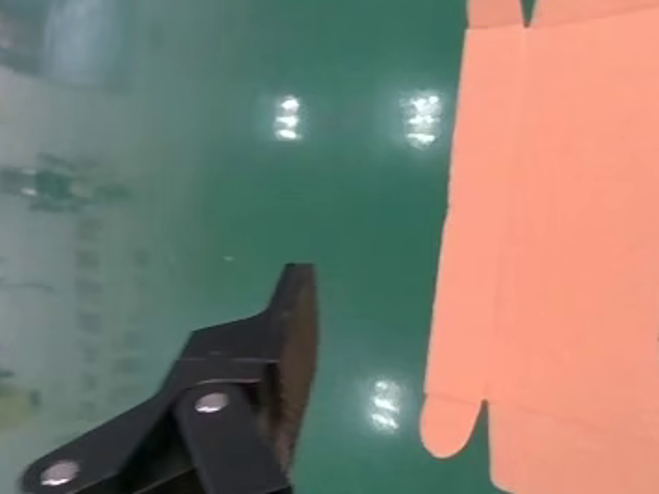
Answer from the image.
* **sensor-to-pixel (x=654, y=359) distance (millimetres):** 375
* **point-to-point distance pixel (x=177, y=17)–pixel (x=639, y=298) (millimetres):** 763
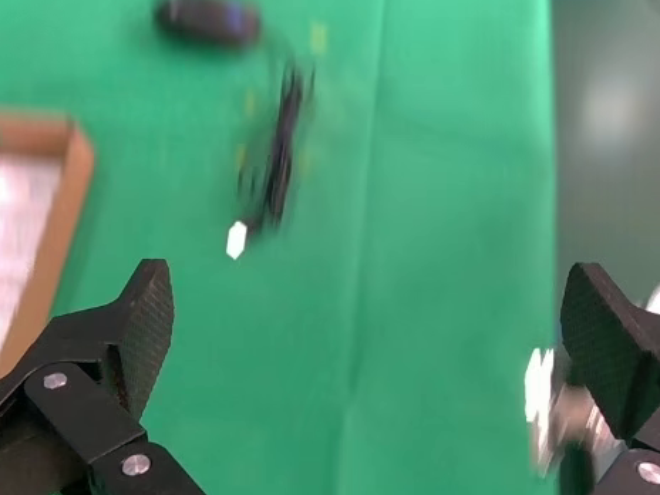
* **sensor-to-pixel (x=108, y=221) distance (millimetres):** 504
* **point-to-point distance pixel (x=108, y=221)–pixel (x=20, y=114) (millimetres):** 145
